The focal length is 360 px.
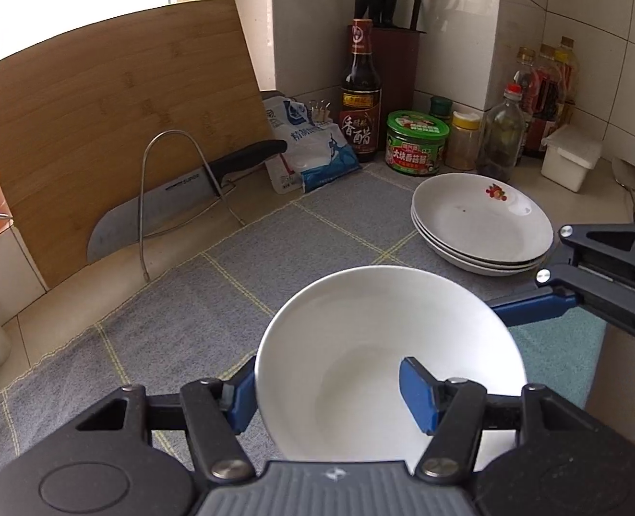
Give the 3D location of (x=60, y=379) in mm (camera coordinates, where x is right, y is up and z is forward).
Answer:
(-258, -115, 272)

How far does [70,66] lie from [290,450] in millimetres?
402

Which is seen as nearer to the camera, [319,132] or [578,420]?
[578,420]

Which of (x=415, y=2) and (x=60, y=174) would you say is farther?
(x=415, y=2)

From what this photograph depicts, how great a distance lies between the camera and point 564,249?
0.14m

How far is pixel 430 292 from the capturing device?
0.520ft

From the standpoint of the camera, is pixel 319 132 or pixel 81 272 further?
pixel 319 132

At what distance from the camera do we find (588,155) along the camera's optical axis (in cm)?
51.4

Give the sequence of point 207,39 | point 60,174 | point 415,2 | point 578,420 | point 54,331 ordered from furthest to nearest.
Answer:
point 415,2 > point 207,39 > point 54,331 > point 60,174 > point 578,420

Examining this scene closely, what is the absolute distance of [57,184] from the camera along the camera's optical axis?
29.0cm

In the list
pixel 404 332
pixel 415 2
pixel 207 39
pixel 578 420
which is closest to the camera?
pixel 578 420

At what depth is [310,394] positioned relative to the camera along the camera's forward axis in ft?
0.47

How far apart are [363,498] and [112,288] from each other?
41.2 cm

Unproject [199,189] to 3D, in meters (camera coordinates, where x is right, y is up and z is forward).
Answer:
(-0.142, 0.083, 0.411)

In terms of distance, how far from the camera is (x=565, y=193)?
21.39 inches

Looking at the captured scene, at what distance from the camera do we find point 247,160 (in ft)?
1.45

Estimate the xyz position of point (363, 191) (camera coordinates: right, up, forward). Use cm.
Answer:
(6.6, 9.8, 51.5)

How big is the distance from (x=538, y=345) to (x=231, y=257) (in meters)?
0.35

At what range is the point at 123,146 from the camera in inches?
13.29

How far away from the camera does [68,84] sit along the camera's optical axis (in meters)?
0.27

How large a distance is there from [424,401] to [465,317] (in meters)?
0.06

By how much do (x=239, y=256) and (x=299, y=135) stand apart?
0.684ft

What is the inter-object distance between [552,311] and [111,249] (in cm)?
39.4
